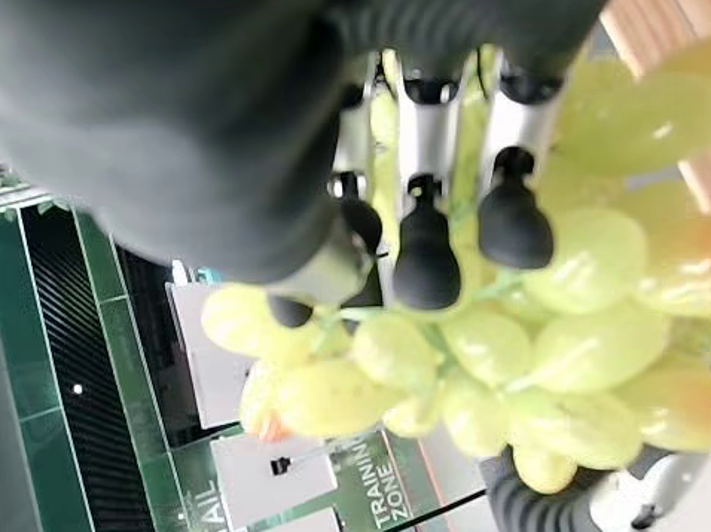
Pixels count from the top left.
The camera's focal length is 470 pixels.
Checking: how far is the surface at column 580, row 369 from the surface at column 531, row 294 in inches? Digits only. 0.9
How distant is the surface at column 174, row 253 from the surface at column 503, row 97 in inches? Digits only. 2.6
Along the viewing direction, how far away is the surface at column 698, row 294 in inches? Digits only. 4.3
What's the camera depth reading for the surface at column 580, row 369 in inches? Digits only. 4.8
